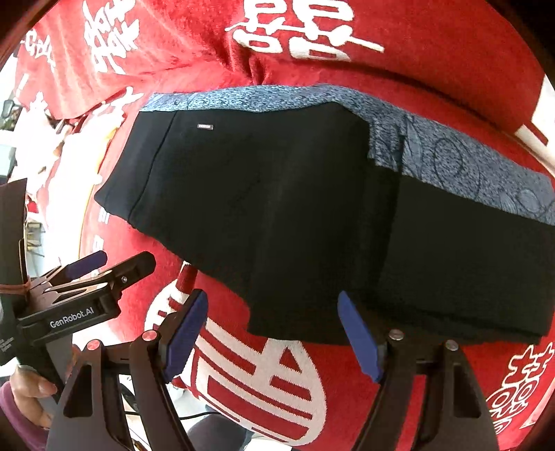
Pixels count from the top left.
Is the gap between the camera and the spot at pixel column 309, row 58 smaller than 110 mm? Return a boolean. -> False
depth from camera for the spot at pixel column 351, row 260
Reply in plain English. -> Approximately 138 mm.
Guess how far the spot at pixel column 308, row 305 is from the lens. Reply in plain English. -> I'd estimate 145 mm.
What's the camera depth reading for the spot at pixel column 384, row 368? Reply in plain English. -> Somewhere near 58 mm.
How far off is the spot at pixel column 266, row 176 from whoever took this picture? Reply in plain English. -> Depth: 176 mm.
the depth at the spot at pixel column 317, row 401? Reply in plain English. -> Roughly 149 mm.
